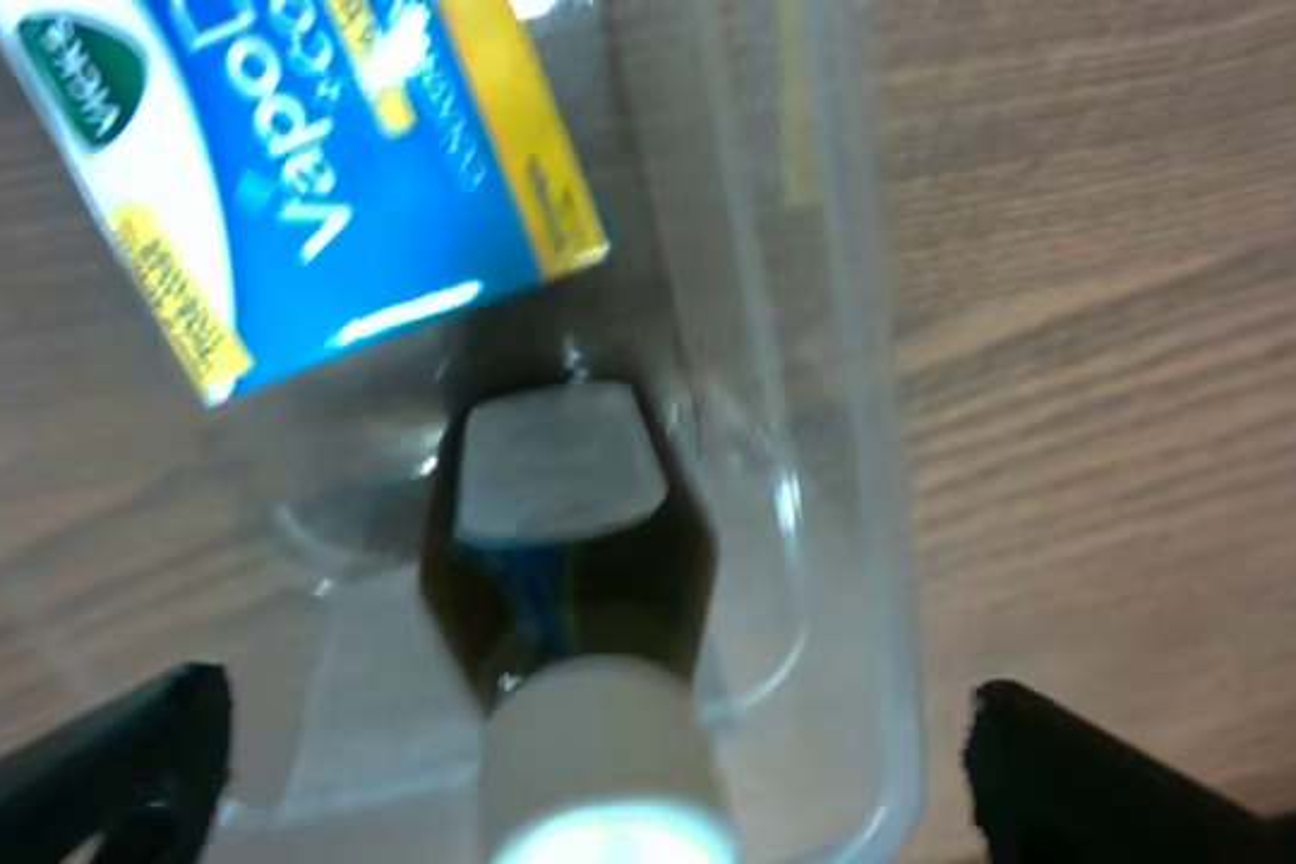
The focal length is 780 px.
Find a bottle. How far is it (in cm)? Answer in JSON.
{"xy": [570, 560], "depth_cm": 11.7}
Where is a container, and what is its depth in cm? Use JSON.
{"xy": [94, 531], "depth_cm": 19.2}
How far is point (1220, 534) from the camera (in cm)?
21.5
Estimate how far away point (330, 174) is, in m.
0.13
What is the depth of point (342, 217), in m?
0.13
